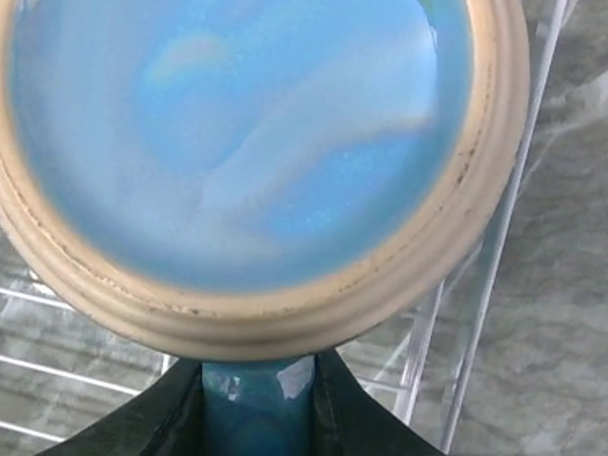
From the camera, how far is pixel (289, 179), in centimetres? The depth of pixel (289, 179) is 8.8cm.
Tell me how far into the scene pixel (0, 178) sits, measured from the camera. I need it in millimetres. The distance between the lens and pixel (0, 178) is 91mm.
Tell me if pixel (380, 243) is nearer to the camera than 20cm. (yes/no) yes
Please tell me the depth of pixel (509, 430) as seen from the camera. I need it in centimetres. Along the camera's viewing axis, pixel (509, 430) is 25.8cm out.
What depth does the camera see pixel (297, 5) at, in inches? From the viewpoint of this photo, pixel (297, 5) is 3.5in away.
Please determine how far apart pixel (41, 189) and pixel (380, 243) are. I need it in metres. Pixel (41, 189) and pixel (380, 243) sit about 0.049m from each other.
